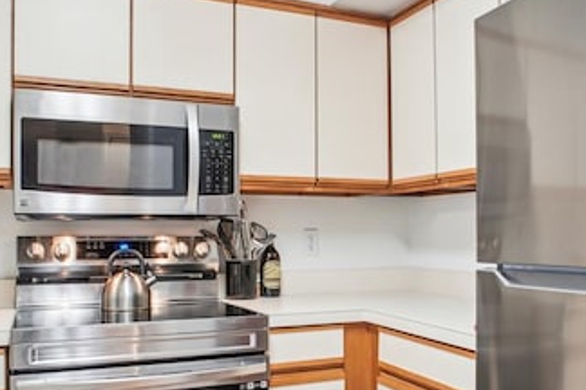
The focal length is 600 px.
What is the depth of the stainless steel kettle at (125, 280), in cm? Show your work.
Opposite edges: (128, 247), (128, 313)
Actual size ≈ 23.1 cm
Apparent size = 313 - 247 = 66 px
Distance from the camera = focal length · actual size / apparent size = 600 · 23.1 / 66 = 210.0 cm
